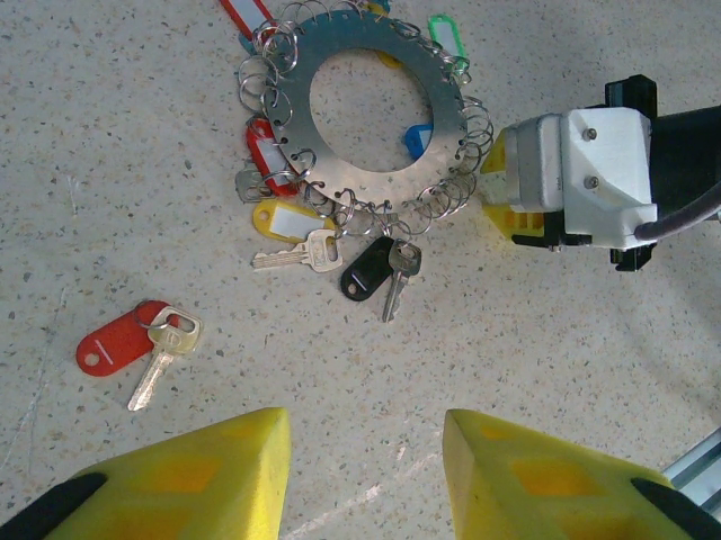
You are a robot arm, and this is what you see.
Q1. If my eyes are on the black-tagged key at [366, 271] and I'm where the camera is, should I glance left or right to spot the red-tagged key at [130, 345]?
A1. Left.

Q2. If a person described the red-tagged key at [130, 345] as being to the left of the black-tagged key at [366, 271] here, did they get it right?
A2. Yes.

Q3. Which side of the gripper, left or right, faces away from the yellow-tagged key at [287, 221] in the camera image?
A3. Right.

